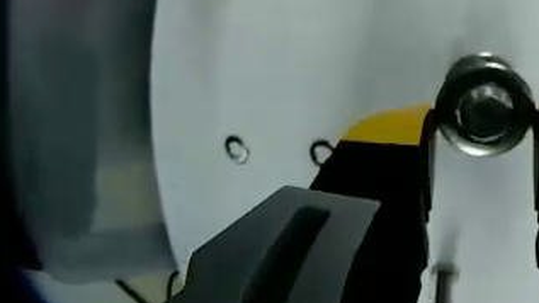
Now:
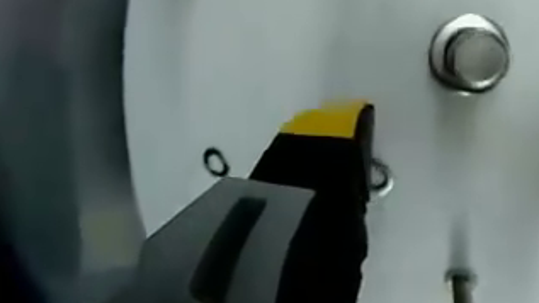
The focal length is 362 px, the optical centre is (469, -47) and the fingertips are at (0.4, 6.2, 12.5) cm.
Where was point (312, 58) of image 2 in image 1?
[341, 61]
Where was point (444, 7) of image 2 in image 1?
[465, 16]
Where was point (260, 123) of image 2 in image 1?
[289, 119]
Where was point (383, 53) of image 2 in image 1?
[408, 59]
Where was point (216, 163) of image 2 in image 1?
[236, 150]
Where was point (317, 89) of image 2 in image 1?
[344, 89]
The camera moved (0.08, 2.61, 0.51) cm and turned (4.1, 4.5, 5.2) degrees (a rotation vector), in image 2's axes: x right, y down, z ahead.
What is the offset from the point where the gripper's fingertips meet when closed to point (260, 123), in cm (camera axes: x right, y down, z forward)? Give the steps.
In image 1: (289, 119)
Lens distortion: large, but it has little effect on this depth
With the camera's turn undone = (289, 119) rotated by (-4.1, -4.5, -5.2) degrees = (263, 178)
Shift in y = 178 − 123 = 55 px
Pixels from centre = 178 − (-47) = 225 px
Depth = (focal length × move down − pixels from centre × move ahead) ÷ shift = (362 × 2.61 − 225 × 0.51) ÷ 55 = (944.82 − 114.75) ÷ 55 = 830.07 ÷ 55 = 15.1 cm
Right of the camera ≈ -10.9 cm
Down from the camera ≈ 8.9 cm
From the fingertips = (right, down, depth) − fingertips = (-10.9, 8.9, 15.1) − (0.4, 6.2, 12.5) = (-11.3, 2.7, 2.6) cm
Between the fingers? no
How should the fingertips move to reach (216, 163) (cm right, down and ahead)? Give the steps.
In image 1: (236, 150)
Lens distortion: large, but it has little effect on this depth
With the camera's turn undone = (236, 150) rotated by (-4.1, -4.5, -5.2) degrees = (204, 222)
Shift in y = 222 − 163 = 59 px
Pixels from centre = 222 − (-47) = 269 px
Depth = (focal length × move down − pixels from centre × move ahead) ÷ shift = (362 × 2.61 − 269 × 0.51) ÷ 59 = (944.82 − 137.19) ÷ 59 = 807.63 ÷ 59 = 13.7 cm
Right of the camera ≈ -14.0 cm
Down from the camera ≈ 11.6 cm
From the fingertips = (right, down, depth) − fingertips = (-14.0, 11.6, 13.7) − (0.4, 6.2, 12.5) = (-14.4, 5.4, 1.2) cm
Between the fingers? no
